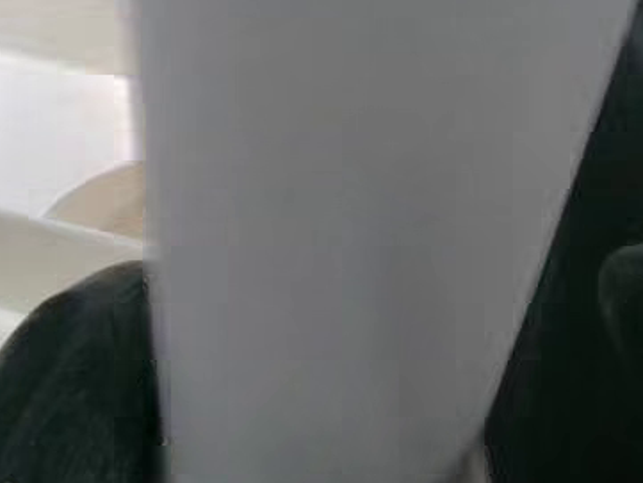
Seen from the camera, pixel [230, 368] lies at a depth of 0.066 metres.
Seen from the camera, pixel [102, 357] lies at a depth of 0.068 metres.
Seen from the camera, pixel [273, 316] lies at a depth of 0.062 metres.
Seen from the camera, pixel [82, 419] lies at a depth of 0.065 metres.
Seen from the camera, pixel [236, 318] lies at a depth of 0.063 metres.
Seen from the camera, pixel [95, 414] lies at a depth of 0.066 metres.
